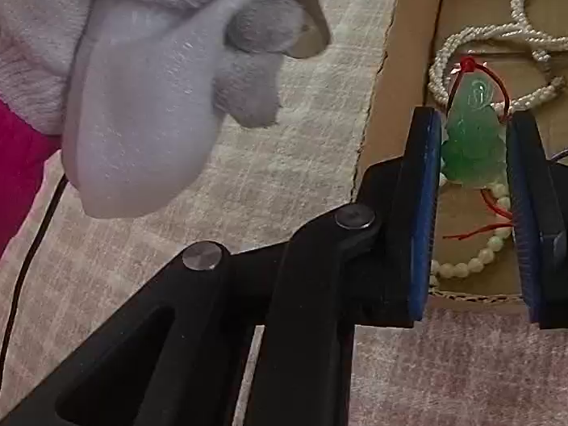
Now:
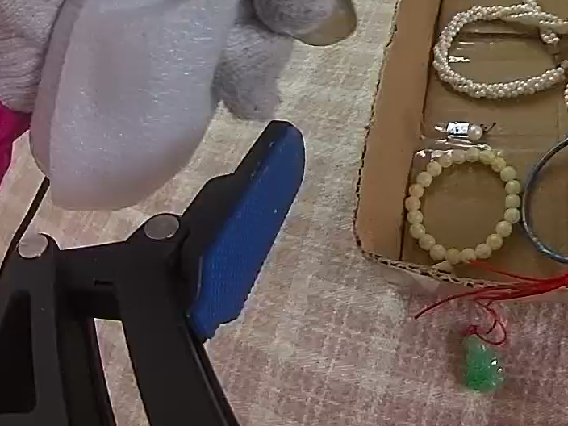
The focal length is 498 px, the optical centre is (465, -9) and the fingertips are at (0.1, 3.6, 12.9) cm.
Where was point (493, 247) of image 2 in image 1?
[485, 261]
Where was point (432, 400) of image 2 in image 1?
[429, 407]
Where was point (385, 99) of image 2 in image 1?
[376, 123]
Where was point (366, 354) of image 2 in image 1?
[367, 364]
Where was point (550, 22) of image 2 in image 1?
[540, 39]
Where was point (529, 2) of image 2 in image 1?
[520, 21]
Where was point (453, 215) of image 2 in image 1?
[447, 231]
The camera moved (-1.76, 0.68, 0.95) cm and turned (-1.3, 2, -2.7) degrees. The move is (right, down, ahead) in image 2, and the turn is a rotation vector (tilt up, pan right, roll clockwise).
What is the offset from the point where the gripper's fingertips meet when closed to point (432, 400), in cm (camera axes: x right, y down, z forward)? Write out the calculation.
In image 1: (429, 407)
Lens distortion: too large to triangulate
Estimated depth ≈ 16.5 cm
Right of the camera ≈ -1.4 cm
Down from the camera ≈ 18.2 cm
From the fingertips = (right, down, depth) − fingertips = (-1.4, 18.2, 16.5) − (0.1, 3.6, 12.9) = (-1.5, 14.6, 3.6) cm
Between the fingers? no
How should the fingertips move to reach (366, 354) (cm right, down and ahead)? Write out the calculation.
In image 1: (367, 364)
Lens distortion: too large to triangulate
Estimated depth ≈ 18.3 cm
Right of the camera ≈ -4.6 cm
Down from the camera ≈ 16.9 cm
From the fingertips = (right, down, depth) − fingertips = (-4.6, 16.9, 18.3) − (0.1, 3.6, 12.9) = (-4.7, 13.3, 5.4) cm
Between the fingers? no
